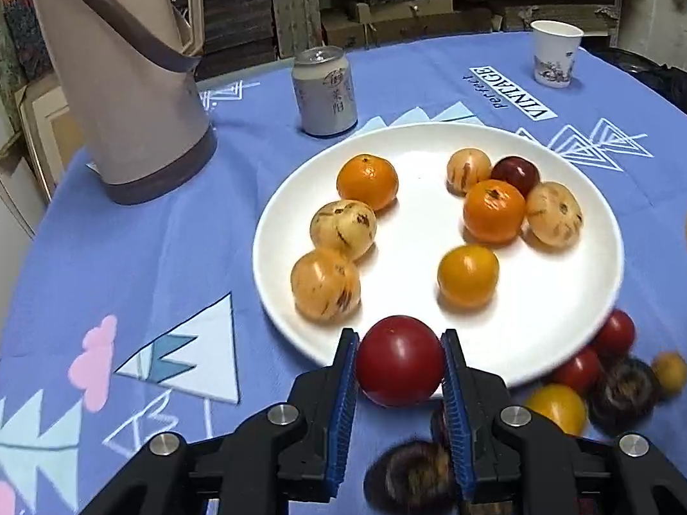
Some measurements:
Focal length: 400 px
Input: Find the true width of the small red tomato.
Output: 0.024 meters
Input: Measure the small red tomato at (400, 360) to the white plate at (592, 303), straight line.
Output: 0.168 meters
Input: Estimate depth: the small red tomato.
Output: 0.104 meters
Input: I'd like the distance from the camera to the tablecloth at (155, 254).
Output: 0.314 meters
